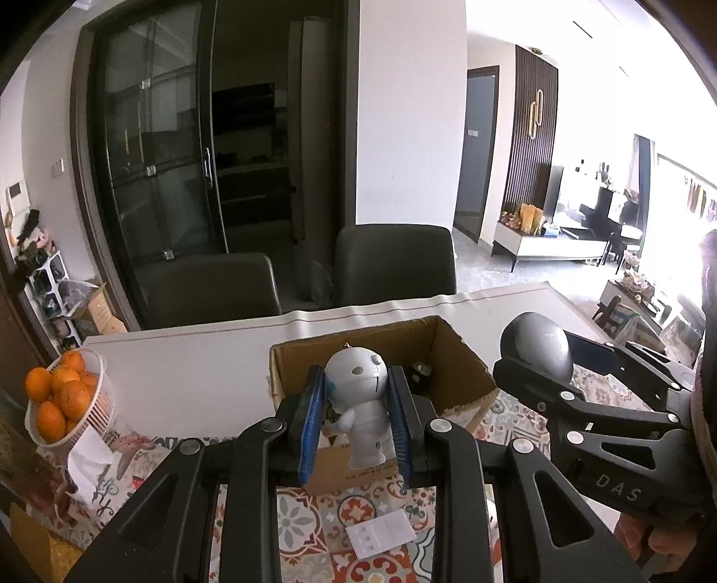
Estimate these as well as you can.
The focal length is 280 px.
[request] Which is nearer to us in this shot, the spot at column 340, row 263 or the spot at column 422, row 306?
[reply] the spot at column 422, row 306
[request] Camera-to-spot at column 382, row 108 range, in meters?
[reply] 1.075m
[request] Depth ordering question: the spot at column 259, row 163 in front of the spot at column 359, row 379 relative to the camera? Yes or no?
[reply] no
[request] In this picture, how far from the camera is the spot at column 290, row 522, in meters?
[reply] 0.265m
[request] How far back from the lens is the spot at column 339, row 483, in meters?
[reply] 0.281m
